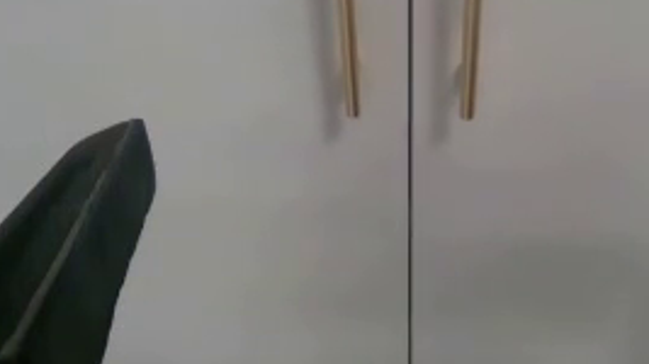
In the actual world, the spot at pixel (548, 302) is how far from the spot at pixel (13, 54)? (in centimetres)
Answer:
51.6 centimetres.
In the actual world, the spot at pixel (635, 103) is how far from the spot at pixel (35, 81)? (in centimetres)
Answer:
45.2 centimetres.
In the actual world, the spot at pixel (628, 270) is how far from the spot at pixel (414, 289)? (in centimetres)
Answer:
20.1 centimetres.
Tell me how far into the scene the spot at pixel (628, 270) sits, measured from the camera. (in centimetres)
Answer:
71.3 centimetres.
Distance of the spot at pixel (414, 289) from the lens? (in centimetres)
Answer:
75.4 centimetres.
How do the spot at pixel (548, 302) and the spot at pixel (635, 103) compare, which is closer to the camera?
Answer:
The spot at pixel (635, 103).
